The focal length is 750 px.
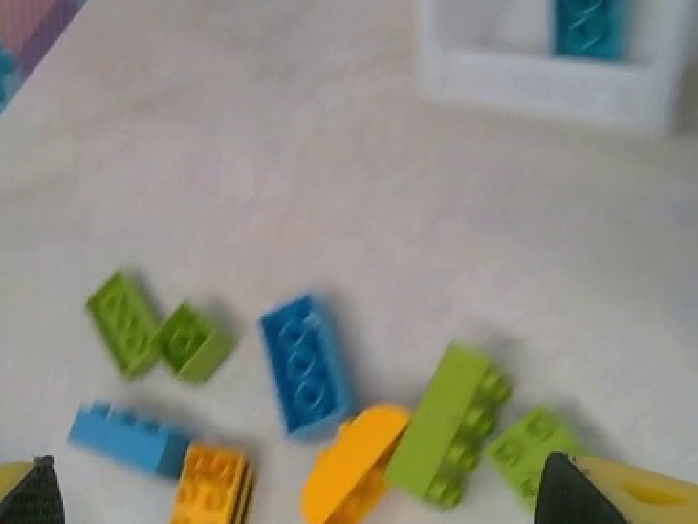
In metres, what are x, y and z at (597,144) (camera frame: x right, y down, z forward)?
(0.117, -0.056, 0.365)

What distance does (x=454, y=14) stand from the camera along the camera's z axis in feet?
1.204

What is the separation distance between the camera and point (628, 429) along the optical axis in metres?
0.312

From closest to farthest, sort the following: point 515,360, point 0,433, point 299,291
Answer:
point 515,360
point 299,291
point 0,433

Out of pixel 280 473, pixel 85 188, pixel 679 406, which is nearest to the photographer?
pixel 679 406

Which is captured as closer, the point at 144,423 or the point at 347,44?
the point at 144,423

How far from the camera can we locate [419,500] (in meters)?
0.302

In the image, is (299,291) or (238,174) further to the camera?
(238,174)

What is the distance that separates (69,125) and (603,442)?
0.425m

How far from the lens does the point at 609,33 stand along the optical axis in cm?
36.2

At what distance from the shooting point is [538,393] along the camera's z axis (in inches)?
13.05

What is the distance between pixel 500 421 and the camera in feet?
1.091

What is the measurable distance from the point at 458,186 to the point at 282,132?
0.401ft

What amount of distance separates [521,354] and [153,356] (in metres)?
0.199

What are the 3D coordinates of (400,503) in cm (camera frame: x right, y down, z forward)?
(2.2, 10.5, 33.7)

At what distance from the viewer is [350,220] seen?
0.405m

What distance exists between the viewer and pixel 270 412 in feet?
1.247

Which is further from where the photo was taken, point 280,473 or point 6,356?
point 6,356

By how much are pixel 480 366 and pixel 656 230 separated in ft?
0.332

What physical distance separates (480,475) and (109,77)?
395mm

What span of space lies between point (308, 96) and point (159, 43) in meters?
0.155

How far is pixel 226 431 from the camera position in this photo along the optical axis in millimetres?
386

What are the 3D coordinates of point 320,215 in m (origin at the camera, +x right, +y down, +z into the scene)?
(-0.017, -0.026, 0.415)
